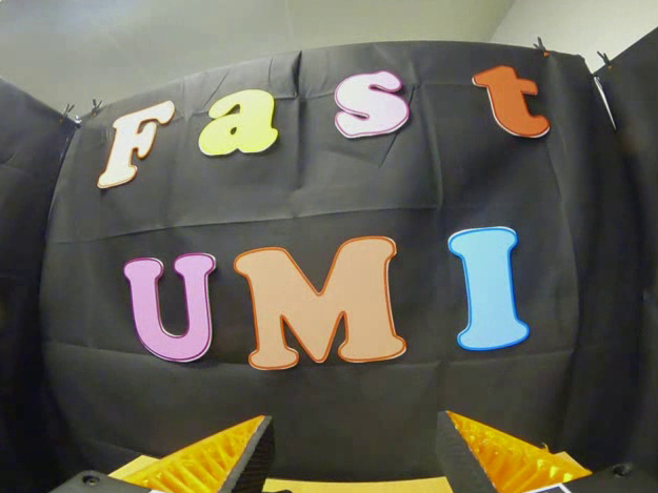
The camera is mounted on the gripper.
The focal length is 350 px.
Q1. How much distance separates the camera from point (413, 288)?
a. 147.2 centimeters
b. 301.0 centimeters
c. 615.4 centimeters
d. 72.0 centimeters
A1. d

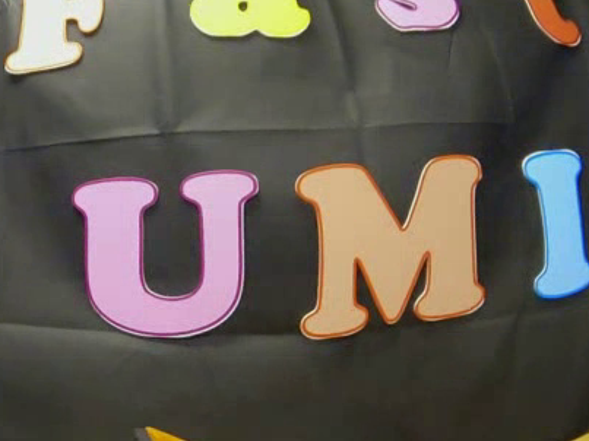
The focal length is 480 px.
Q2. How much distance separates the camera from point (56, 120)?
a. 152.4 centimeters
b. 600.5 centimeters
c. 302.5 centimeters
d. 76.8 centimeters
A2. d

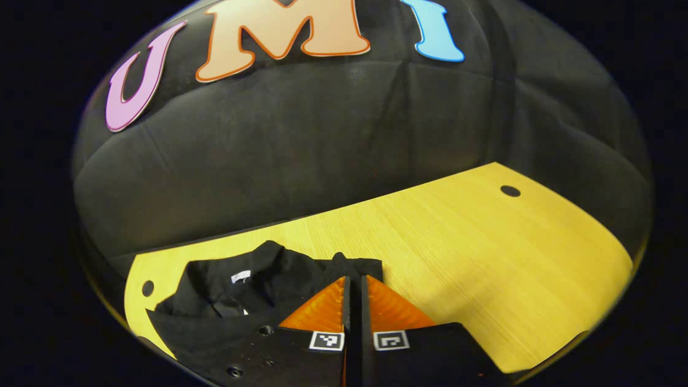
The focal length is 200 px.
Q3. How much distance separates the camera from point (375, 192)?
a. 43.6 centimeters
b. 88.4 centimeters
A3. a

